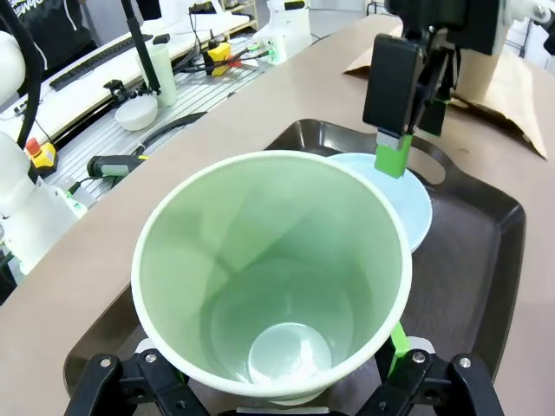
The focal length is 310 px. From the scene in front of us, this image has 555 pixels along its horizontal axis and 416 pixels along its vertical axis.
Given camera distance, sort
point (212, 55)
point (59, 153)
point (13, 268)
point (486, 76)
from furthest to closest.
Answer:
point (212, 55), point (59, 153), point (13, 268), point (486, 76)

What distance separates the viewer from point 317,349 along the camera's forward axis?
174mm

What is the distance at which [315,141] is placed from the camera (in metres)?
0.38

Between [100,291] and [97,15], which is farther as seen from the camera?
[97,15]

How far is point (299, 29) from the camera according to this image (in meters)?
0.77

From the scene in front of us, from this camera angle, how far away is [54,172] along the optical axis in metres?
0.65

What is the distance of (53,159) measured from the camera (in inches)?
25.43

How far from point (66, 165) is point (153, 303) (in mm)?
774

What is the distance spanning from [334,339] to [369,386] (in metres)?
0.07

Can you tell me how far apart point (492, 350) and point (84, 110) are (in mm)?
1001

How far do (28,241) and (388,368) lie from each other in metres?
0.55

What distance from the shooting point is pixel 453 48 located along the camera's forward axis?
7.36 inches

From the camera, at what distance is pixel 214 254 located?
134 millimetres

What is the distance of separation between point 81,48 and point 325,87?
1.37 m

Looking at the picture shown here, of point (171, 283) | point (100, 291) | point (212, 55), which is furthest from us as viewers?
point (212, 55)

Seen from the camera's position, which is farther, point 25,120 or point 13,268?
point 13,268

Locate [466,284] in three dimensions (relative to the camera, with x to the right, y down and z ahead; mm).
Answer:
(166, 62, 244)

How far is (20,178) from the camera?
1.172ft

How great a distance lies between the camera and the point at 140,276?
9.0 centimetres

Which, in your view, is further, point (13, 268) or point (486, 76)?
point (13, 268)

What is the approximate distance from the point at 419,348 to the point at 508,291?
0.19 m

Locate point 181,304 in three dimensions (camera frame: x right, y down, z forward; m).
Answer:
(-0.038, 0.034, 0.114)

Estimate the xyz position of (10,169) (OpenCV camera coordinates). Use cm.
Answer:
(-40.2, -6.9, 33.9)
